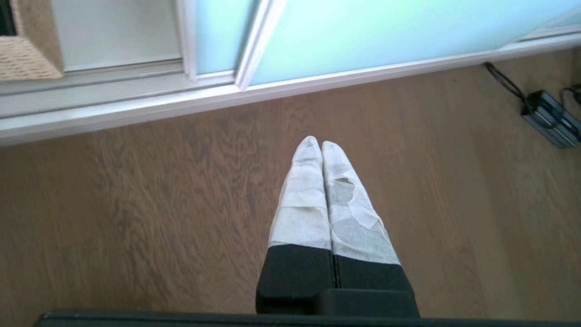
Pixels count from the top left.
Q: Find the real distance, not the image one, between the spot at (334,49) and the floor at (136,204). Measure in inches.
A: 20 inches
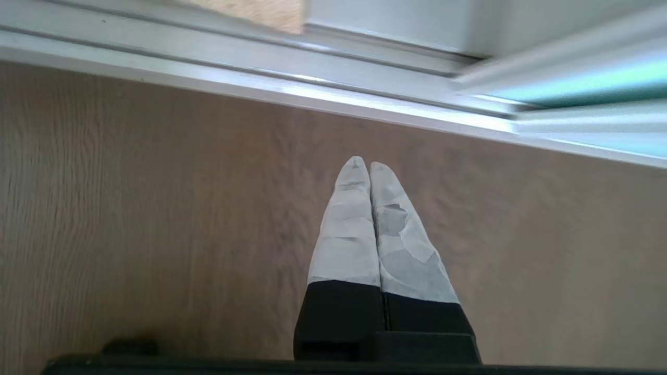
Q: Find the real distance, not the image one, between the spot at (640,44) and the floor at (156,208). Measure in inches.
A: 22 inches
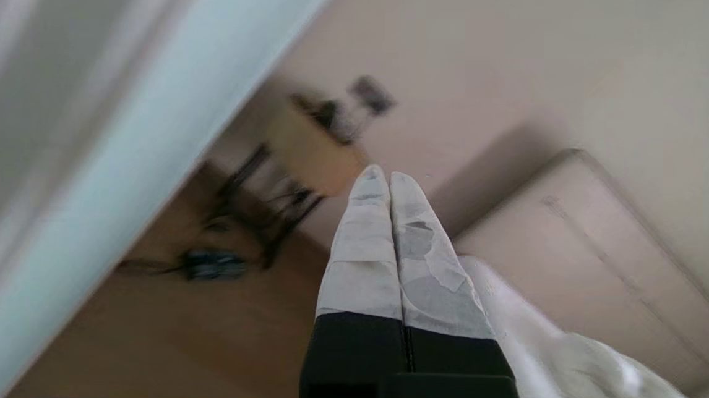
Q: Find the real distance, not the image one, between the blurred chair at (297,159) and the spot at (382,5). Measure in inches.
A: 30 inches
